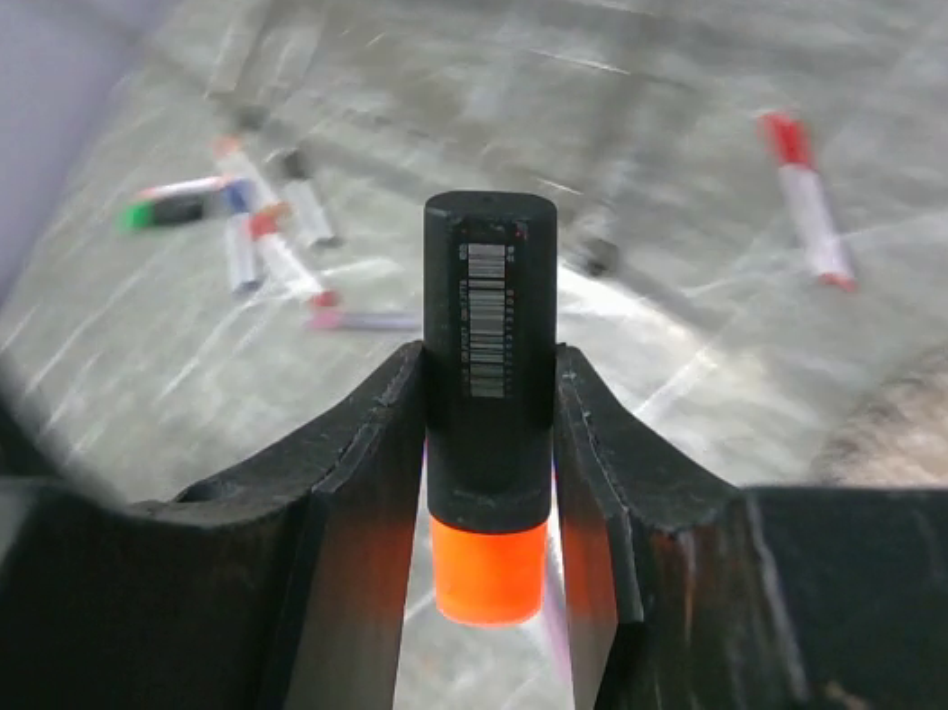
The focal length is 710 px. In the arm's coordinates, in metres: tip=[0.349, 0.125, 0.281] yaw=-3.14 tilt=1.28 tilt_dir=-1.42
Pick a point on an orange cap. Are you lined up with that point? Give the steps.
Orange cap: pixel (487, 575)
Where the gripper would land if lowered vertically: (489, 361)
Offset right in the image ≈ -0.011 m
Offset up in the image ≈ -0.043 m
Image right, in the arm's axes = (cos(yaw), sin(yaw)) = (cos(-3.14), sin(-3.14)) = (-1.000, -0.002)
Image up, in the arm's axes = (-sin(yaw), cos(yaw)) = (0.002, -1.000)
Move = offset right · image right + offset up · image up = -0.011 · (-1.000, -0.002) + (-0.043) · (0.002, -1.000) = (0.011, 0.043) m
New position = tip + move = (0.349, 0.125) + (0.011, 0.043) = (0.360, 0.168) m
Length of the move = √(0.011² + 0.043²) = 0.044 m
Lined up (within 0.02 m)? 0.044 ≥ 0.02, so no
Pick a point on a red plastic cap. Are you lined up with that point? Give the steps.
Red plastic cap: pixel (786, 132)
Where the gripper would land if lowered vertically: (489, 361)
Offset right in the image ≈ 0.047 m
Offset up in the image ≈ 0.191 m
Image right, in the arm's axes = (cos(yaw), sin(yaw)) = (cos(-3.14), sin(-3.14)) = (-1.000, -0.002)
Image up, in the arm's axes = (-sin(yaw), cos(yaw)) = (0.002, -1.000)
Move = offset right · image right + offset up · image up = 0.047 · (-1.000, -0.002) + 0.191 · (0.002, -1.000) = (-0.047, -0.191) m
New position = tip + move = (0.349, 0.125) + (-0.047, -0.191) = (0.302, -0.066) m
Length of the move = √((-0.047)² + (-0.191)²) = 0.197 m
Lined up (within 0.02 m)? 0.197 ≥ 0.02, so no
